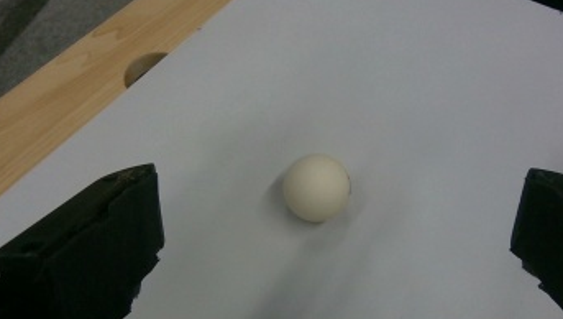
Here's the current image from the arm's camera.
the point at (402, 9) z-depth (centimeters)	32
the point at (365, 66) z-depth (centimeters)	29
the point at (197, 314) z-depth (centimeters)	20
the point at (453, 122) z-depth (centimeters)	26
